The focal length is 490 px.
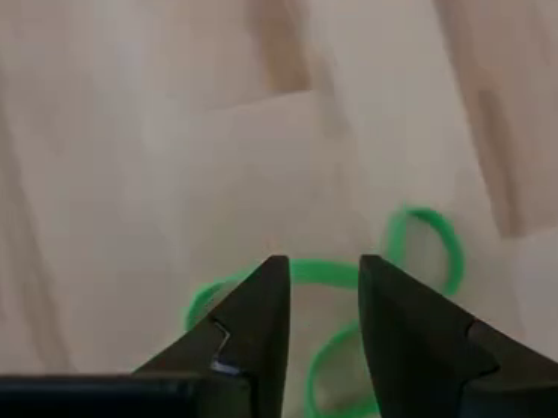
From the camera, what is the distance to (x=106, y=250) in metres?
0.128

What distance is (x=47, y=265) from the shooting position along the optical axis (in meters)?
0.125

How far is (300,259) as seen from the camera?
0.134 m

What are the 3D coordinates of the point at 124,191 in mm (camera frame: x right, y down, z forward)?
(-41, -5, 129)

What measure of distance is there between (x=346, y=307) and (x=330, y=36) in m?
0.077

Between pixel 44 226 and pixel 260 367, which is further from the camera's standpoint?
pixel 44 226

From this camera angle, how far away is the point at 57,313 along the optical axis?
0.410 feet

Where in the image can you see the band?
(421, 247)

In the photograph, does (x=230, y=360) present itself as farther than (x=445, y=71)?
No

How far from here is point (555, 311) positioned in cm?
14.4

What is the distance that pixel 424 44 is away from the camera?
5.66 inches

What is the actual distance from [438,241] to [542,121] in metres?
0.051

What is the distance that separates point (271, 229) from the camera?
0.439 feet

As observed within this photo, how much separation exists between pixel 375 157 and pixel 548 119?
58 mm

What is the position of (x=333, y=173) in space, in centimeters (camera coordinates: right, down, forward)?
(1.5, -1.0, 13.7)

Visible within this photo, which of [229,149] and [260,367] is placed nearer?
[260,367]

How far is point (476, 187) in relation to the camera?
5.64 inches

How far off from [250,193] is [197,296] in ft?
0.102
